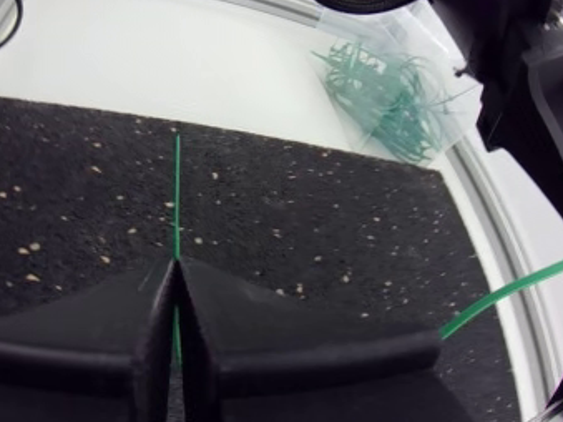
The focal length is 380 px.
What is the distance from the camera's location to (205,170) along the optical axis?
31.4 cm

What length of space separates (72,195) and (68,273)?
0.062 m

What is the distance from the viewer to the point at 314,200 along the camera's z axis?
0.358 metres

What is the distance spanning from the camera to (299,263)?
30.7 centimetres

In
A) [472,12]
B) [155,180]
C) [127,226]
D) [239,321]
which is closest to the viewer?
[239,321]

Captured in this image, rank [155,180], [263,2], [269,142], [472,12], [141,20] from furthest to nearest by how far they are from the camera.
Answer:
[263,2], [141,20], [269,142], [155,180], [472,12]

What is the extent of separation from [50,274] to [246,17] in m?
0.524

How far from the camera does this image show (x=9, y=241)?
7.77 inches

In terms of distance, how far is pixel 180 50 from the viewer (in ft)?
1.393

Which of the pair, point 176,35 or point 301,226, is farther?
point 176,35

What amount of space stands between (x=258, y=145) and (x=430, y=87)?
10.87 inches

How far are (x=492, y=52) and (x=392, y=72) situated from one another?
25.8 centimetres

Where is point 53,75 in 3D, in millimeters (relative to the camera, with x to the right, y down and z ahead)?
(-221, -134, 307)

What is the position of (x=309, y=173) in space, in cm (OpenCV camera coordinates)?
(2.9, -3.6, 37.6)

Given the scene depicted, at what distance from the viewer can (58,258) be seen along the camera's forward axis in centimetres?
21.1

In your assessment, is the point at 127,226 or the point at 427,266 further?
the point at 427,266

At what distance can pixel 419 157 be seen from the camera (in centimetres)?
49.6

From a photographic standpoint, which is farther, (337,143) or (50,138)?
(337,143)

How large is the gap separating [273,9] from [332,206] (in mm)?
437

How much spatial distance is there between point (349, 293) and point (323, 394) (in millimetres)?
279

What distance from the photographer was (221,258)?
0.899ft

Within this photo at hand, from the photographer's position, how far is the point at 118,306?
5.8 centimetres

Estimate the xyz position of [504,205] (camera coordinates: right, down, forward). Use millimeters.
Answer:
(366, 3, 537)
